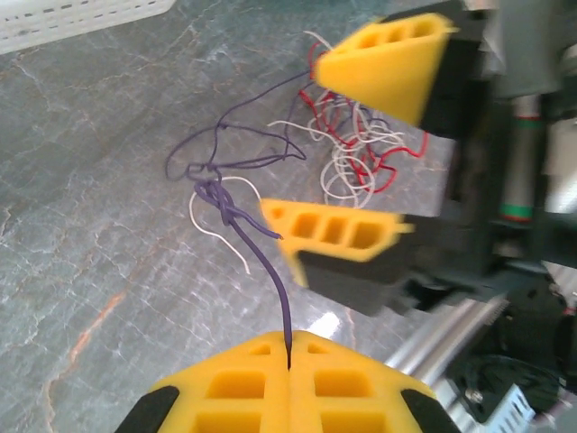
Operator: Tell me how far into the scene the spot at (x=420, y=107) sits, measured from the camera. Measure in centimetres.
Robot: 18.2 centimeters
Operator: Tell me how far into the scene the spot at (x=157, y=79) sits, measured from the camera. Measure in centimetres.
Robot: 29.9 centimeters
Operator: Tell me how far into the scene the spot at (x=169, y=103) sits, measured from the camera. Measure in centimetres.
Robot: 29.9 centimeters
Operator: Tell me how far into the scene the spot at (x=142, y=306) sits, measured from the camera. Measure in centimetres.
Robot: 26.9 centimeters
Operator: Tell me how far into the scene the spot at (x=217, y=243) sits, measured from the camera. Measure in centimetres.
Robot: 29.7 centimeters
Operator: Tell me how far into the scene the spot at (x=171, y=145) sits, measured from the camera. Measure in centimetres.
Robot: 29.5 centimeters
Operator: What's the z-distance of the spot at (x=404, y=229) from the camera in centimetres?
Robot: 11.4 centimeters
